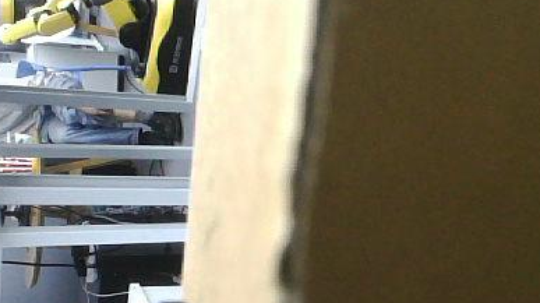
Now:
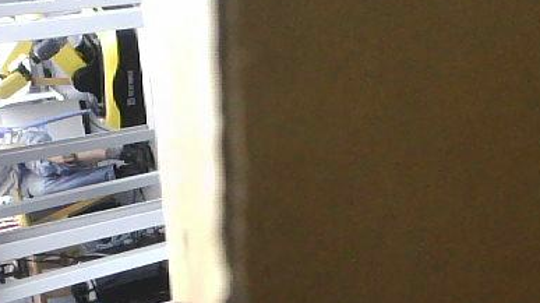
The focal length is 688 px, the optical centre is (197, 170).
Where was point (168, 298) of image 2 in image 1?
[171, 282]
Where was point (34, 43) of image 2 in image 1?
out of view
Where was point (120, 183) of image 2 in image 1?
[142, 150]
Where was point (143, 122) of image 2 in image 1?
[181, 92]
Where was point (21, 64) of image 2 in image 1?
[72, 4]
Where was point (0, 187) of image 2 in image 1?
[21, 124]
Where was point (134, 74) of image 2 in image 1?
[184, 41]
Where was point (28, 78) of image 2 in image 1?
[75, 21]
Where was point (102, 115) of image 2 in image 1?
[140, 75]
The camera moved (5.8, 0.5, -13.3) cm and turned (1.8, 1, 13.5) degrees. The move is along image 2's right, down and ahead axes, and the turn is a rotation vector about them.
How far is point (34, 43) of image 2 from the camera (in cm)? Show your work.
In image 1: out of view, so can't triangulate
Estimated depth ≈ 330.2 cm
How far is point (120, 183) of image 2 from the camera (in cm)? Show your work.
In image 1: (142, 150)
Lens distortion: small
Corrected for the turn = (142, 150) rotated by (-1.8, -1, -13.5) degrees = (129, 186)
Shift in x = 129 - 120 = 9 px, too small to triangulate
Estimated depth ≈ 295.2 cm
